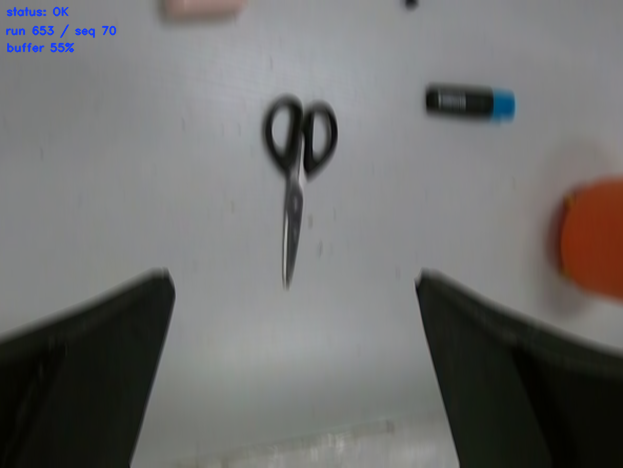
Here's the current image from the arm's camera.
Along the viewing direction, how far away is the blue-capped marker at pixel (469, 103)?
Roughly 406 mm from the viewpoint.
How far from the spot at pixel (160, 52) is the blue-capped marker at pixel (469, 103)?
Around 287 mm, point to point.
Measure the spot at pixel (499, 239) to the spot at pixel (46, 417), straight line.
It's about 464 mm.
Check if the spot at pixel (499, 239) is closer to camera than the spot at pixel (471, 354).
no
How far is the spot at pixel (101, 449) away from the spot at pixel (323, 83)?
~321 mm
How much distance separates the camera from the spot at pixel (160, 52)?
Somewhere near 302 mm.
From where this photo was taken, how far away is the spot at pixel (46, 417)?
I'd estimate 79 mm.
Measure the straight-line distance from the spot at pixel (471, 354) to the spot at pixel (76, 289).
284 mm
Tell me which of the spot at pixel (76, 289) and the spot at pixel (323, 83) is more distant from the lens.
Farther: the spot at pixel (323, 83)
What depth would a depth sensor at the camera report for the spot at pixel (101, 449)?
Approximately 100 mm.
